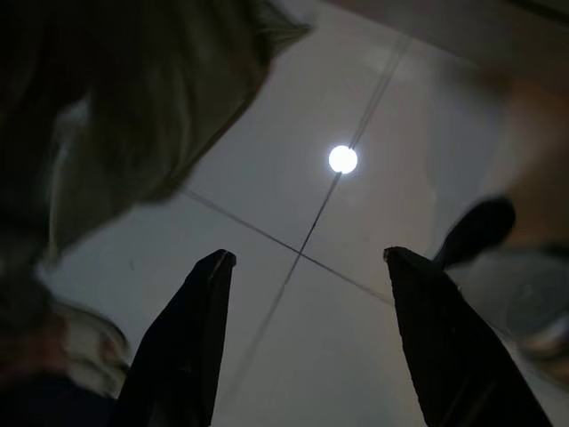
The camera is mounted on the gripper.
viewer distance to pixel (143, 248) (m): 0.811
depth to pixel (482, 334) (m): 0.072
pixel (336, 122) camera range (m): 0.616
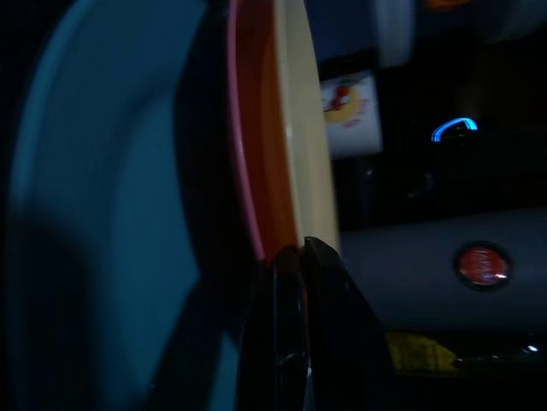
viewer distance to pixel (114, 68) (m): 0.094
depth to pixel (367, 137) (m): 0.344
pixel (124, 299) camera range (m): 0.089
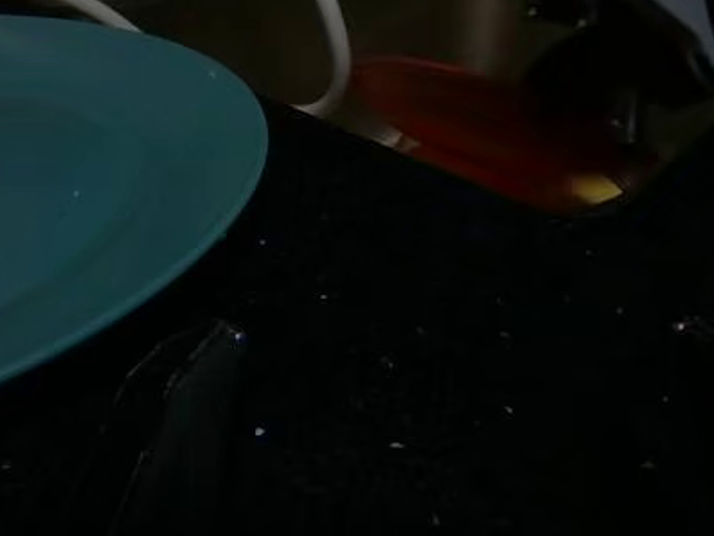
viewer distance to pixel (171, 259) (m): 0.152
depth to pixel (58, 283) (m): 0.166
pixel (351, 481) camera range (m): 0.131
